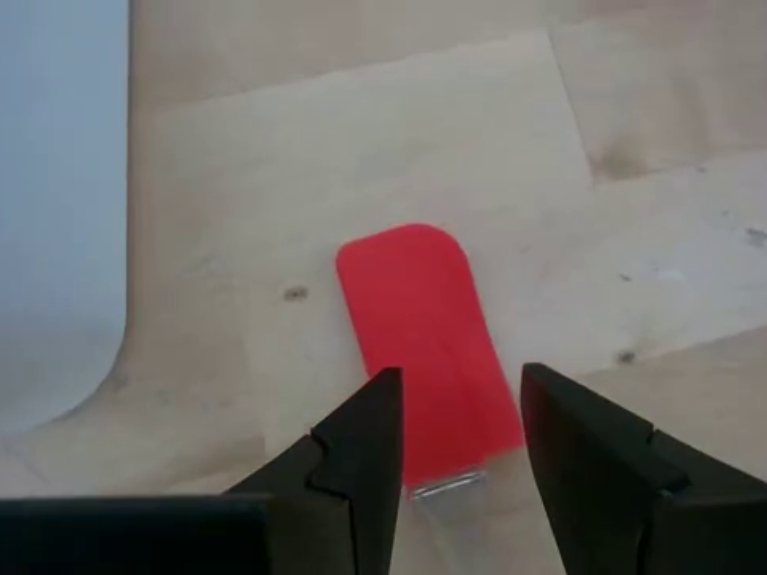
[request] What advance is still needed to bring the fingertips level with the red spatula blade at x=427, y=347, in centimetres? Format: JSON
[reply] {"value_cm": 1.7}
